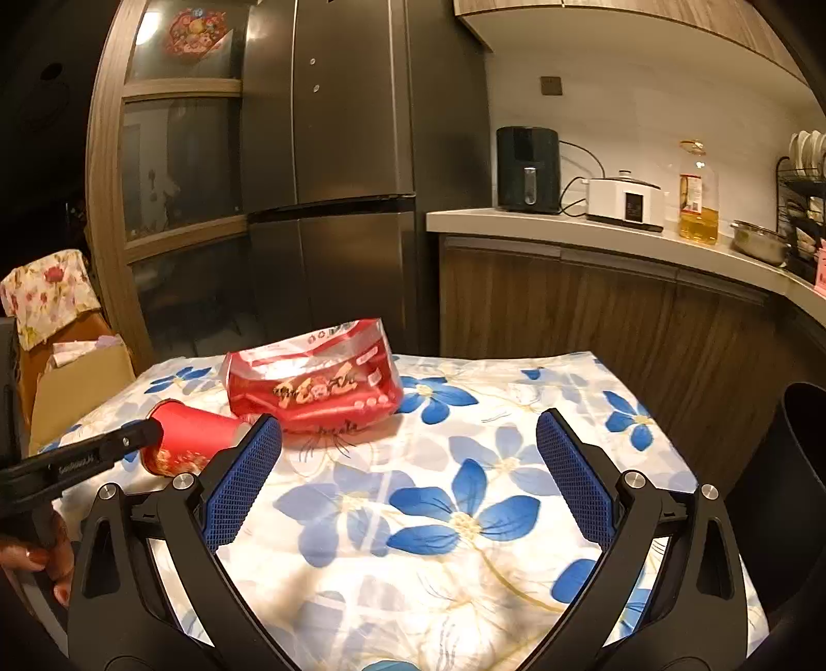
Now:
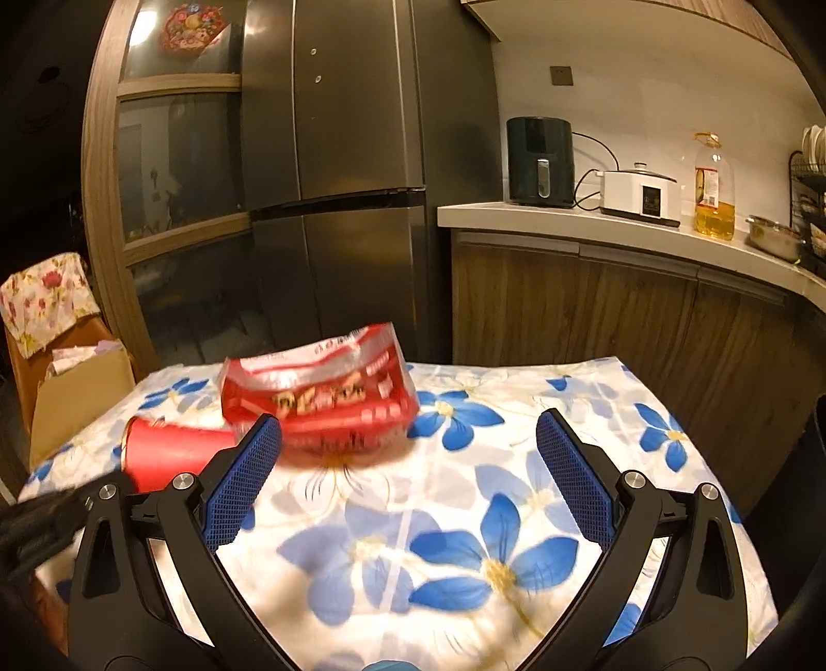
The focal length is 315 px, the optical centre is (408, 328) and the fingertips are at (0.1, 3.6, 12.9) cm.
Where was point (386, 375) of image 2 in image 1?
[375, 368]
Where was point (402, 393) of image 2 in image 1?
[390, 385]
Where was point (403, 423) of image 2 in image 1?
[391, 408]
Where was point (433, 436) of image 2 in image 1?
[413, 412]
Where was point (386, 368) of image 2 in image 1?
[375, 361]
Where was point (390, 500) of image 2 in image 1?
[373, 462]
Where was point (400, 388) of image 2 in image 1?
[389, 381]
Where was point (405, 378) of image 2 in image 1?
[392, 370]
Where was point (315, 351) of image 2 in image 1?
[308, 341]
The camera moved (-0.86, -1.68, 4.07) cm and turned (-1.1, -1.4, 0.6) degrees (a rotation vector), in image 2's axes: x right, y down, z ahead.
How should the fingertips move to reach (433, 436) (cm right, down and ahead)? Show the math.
Same point in image 1: (413, 412)
Lens distortion: too large to triangulate
Depth by eye ~ 26.1 cm
Right of the camera ~ 2.1 cm
Down from the camera ~ 9.4 cm
From the fingertips = (right, down, depth) - fingertips = (2.1, 9.4, 26.1) - (0.1, 3.6, 12.9) = (2.0, 5.8, 13.2) cm
Is that point where the fingertips would close? no
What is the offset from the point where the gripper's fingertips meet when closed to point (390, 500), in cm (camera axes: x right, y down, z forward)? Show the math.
Same point in image 1: (373, 462)
Lens distortion: too large to triangulate
Depth by eye ~ 19.7 cm
Right of the camera ~ -1.3 cm
Down from the camera ~ 12.1 cm
From the fingertips = (right, down, depth) - fingertips = (-1.3, 12.1, 19.7) - (0.1, 3.6, 12.9) = (-1.4, 8.5, 6.8) cm
Is that point where the fingertips would close? no
